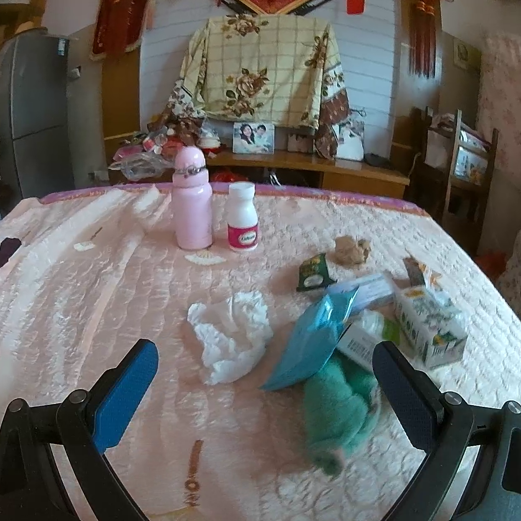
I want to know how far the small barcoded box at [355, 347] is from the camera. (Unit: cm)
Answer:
About 19.9 cm.
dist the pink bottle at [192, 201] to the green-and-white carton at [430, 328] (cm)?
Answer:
About 35.3 cm, straight-line.
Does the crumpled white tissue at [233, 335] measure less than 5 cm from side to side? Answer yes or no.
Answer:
no
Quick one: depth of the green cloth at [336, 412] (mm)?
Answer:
It's 158 mm away.
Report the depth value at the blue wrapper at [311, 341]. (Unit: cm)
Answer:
Maybe 20.4 cm.
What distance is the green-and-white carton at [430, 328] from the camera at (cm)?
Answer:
21.2 cm or so.
